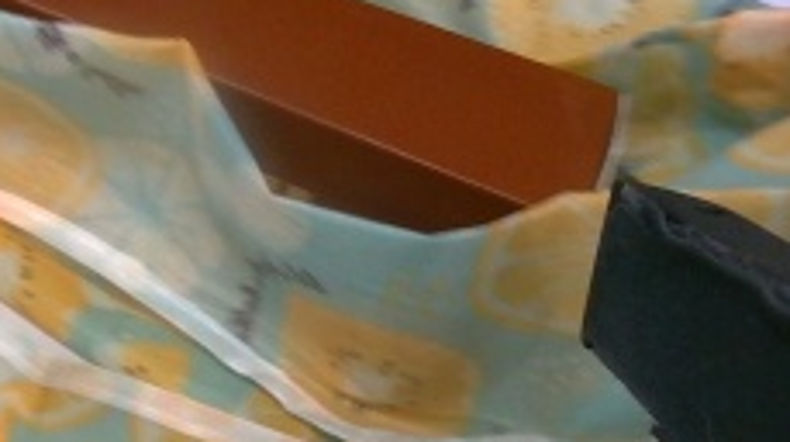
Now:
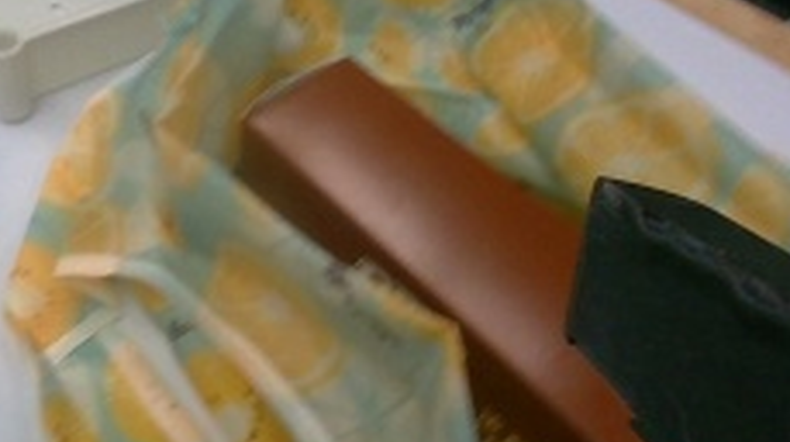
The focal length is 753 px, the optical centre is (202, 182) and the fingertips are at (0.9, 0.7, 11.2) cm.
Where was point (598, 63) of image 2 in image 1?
out of view
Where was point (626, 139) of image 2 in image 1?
out of view
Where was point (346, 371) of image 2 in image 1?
[106, 172]
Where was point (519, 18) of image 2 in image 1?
out of view
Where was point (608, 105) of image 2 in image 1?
out of view
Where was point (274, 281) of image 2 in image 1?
out of view
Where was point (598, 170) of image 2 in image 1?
out of view
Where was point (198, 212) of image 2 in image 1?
out of view
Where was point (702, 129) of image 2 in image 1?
out of view
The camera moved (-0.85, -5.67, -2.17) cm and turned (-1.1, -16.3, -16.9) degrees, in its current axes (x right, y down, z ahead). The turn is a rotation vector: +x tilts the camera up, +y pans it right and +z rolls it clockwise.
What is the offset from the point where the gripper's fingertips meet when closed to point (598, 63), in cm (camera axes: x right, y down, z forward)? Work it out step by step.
In image 1: out of view, so can't triangulate
Depth ≈ 25.3 cm
Right of the camera = (x - centre x) * depth / focal length = (598 - 202) * 25.3 / 753 = 13.3 cm
Down from the camera = (y - centre y) * depth / focal length = (63 - 182) * 25.3 / 753 = -4.0 cm
Offset = (right, down, depth) - fingertips = (13.3, -4.0, 25.3) - (0.9, 0.7, 11.2) = (12.4, -4.7, 14.1) cm
Between the fingers? no
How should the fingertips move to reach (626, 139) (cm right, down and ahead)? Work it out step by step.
In image 1: out of view, so can't triangulate
Depth ≈ 24.0 cm
Right of the camera = (x - centre x) * depth / focal length = (626 - 202) * 24.0 / 753 = 13.5 cm
Down from the camera = (y - centre y) * depth / focal length = (139 - 182) * 24.0 / 753 = -1.4 cm
Offset = (right, down, depth) - fingertips = (13.5, -1.4, 24.0) - (0.9, 0.7, 11.2) = (12.6, -2.1, 12.8) cm
Between the fingers? no
